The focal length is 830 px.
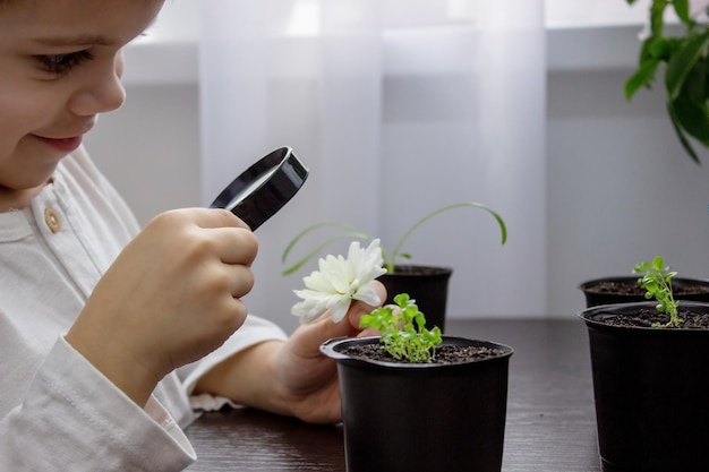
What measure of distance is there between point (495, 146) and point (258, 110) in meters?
0.35

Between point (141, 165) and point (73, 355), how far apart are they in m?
0.94

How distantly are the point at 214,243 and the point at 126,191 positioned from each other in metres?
0.94

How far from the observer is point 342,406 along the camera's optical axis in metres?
0.40

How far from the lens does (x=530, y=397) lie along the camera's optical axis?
61 cm

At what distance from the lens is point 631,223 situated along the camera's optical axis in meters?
1.24

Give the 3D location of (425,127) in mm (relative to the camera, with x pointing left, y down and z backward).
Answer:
(-107, -164, -1249)

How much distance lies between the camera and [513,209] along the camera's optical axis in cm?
117

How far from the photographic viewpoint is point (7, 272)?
0.57 m

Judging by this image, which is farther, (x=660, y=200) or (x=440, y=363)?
(x=660, y=200)

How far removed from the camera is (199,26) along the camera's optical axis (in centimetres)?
121

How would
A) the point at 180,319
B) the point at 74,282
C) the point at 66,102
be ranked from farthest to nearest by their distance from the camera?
1. the point at 74,282
2. the point at 66,102
3. the point at 180,319

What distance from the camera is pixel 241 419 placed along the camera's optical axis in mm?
625

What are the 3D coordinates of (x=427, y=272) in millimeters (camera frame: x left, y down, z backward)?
(-66, 33, -749)

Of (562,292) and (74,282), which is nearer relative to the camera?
(74,282)

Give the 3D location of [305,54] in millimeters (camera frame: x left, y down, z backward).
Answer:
(73, -269, -1233)

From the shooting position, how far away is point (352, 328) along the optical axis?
56 centimetres

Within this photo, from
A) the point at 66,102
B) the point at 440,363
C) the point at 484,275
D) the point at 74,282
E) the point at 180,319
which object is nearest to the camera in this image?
the point at 440,363

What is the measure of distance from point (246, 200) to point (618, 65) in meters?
0.90

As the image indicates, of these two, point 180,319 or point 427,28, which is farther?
point 427,28

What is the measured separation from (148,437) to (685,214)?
998mm

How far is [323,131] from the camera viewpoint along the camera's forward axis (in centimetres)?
119

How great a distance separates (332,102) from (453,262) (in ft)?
0.96
